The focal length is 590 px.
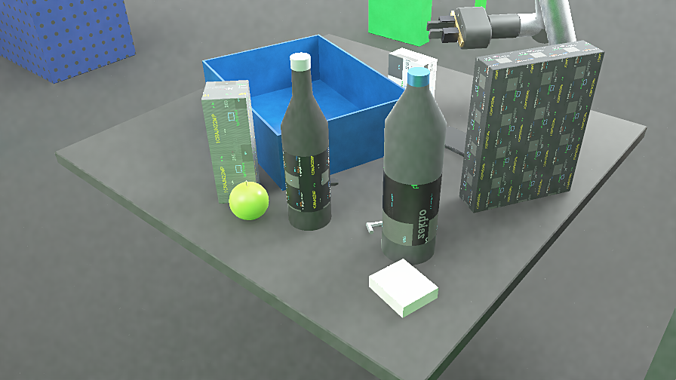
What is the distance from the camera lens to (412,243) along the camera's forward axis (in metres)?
0.915

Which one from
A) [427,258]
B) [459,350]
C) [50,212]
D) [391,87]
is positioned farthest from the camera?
[50,212]

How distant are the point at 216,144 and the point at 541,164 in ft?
1.853

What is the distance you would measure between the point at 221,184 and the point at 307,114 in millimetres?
250

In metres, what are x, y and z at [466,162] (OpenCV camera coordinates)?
(0.225, -0.048, 1.033)

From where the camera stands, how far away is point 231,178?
105.6 centimetres

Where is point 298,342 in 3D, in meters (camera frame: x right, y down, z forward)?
(-0.112, 0.433, 1.676)

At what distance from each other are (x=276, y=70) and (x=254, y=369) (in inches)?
31.44

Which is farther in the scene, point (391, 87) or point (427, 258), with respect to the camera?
point (391, 87)

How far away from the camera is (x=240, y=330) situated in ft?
5.634

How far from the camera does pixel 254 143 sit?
107.6 centimetres

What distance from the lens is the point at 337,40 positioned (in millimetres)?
1744

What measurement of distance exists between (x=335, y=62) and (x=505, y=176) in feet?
1.853

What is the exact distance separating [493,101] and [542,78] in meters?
0.087

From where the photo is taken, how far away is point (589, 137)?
4.113 feet

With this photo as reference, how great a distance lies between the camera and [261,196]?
101.6 centimetres

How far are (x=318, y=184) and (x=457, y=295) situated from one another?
0.927ft

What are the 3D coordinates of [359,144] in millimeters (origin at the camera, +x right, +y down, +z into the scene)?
(42, -89, 1156)

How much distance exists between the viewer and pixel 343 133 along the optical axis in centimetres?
112.2

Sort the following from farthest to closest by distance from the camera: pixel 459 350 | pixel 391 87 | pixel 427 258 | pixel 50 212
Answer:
pixel 50 212, pixel 391 87, pixel 427 258, pixel 459 350

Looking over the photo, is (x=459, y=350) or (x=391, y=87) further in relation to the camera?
(x=391, y=87)

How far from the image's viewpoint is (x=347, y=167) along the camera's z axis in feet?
3.838

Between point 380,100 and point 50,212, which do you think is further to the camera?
point 50,212
